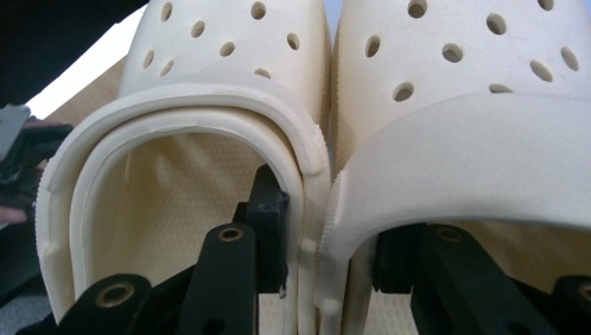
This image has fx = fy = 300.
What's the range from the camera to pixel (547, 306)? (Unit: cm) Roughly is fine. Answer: around 6 cm
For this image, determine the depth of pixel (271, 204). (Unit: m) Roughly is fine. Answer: around 0.08 m
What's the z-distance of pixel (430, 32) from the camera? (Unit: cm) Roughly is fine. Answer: around 9 cm
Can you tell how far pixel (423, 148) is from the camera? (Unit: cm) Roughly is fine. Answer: around 7 cm
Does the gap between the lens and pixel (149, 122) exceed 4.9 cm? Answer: yep
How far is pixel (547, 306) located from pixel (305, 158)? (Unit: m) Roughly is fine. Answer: around 0.06 m
